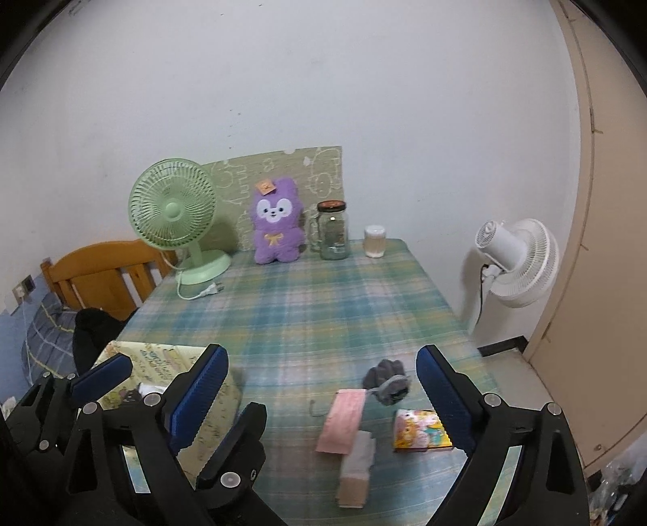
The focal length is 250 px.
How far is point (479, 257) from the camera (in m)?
0.767
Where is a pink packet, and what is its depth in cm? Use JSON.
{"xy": [344, 415], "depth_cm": 25.5}
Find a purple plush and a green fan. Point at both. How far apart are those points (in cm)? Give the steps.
Purple plush: at (275, 212), depth ≈ 59.4 cm
Green fan: at (172, 203), depth ≈ 43.7 cm
Gap in the image plane ≈ 19.9 cm
Depth gap = 59.4 − 43.7 = 15.7 cm
Distance = √(gap in the image plane² + depth gap²) = √(19.9² + 15.7²) = 25.3 cm
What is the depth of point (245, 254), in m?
0.701
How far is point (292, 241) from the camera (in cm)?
61.7
